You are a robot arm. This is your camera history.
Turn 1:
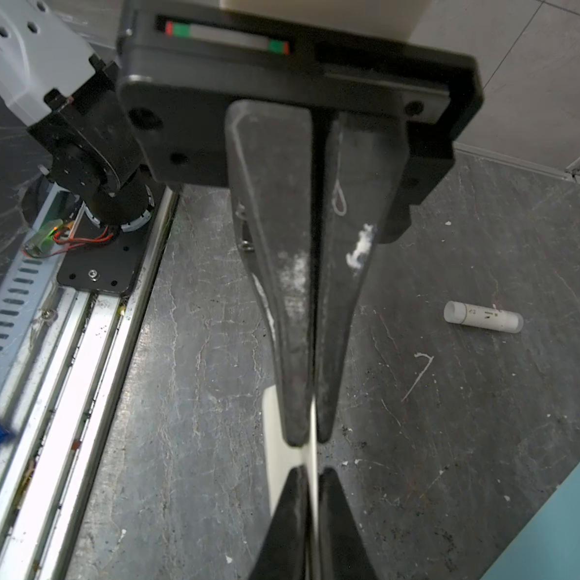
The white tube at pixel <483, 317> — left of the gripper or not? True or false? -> false
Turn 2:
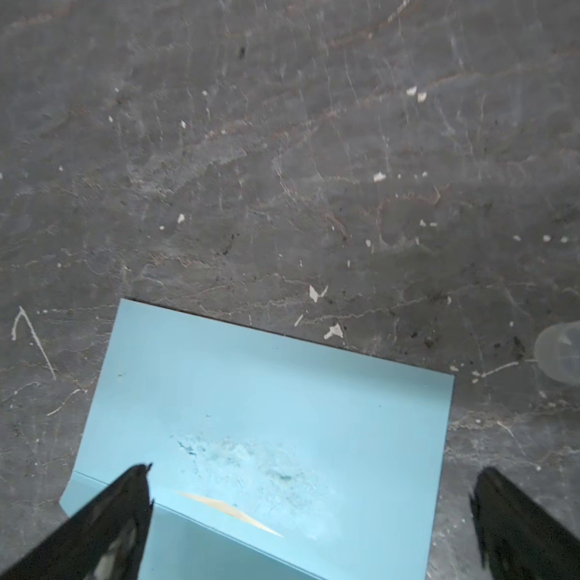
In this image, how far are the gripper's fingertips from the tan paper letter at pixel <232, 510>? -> approx. 0.123 metres
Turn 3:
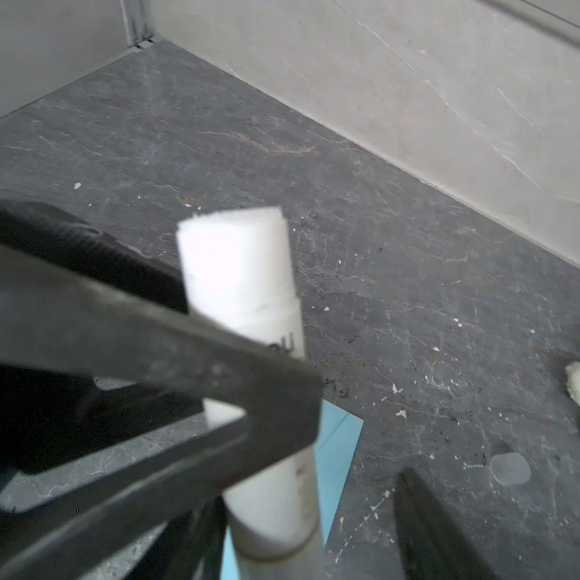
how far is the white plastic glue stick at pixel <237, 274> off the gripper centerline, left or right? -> left: 0.014 metres
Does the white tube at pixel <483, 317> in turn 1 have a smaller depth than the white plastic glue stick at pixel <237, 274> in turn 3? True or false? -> false
